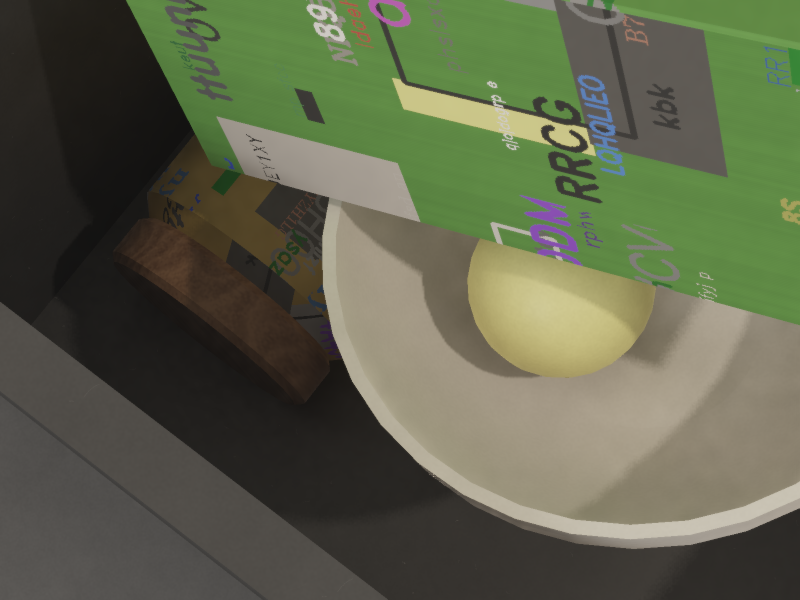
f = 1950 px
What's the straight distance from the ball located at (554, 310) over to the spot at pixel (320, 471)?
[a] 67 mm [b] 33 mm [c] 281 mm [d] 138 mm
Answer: d
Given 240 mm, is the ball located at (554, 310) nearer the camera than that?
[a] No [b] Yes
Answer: a
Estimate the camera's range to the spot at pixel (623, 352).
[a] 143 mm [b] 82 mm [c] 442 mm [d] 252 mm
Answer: c
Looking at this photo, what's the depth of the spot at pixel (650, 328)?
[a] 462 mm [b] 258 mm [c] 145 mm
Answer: a
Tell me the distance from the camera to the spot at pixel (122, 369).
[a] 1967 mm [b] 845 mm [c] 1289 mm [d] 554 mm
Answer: d
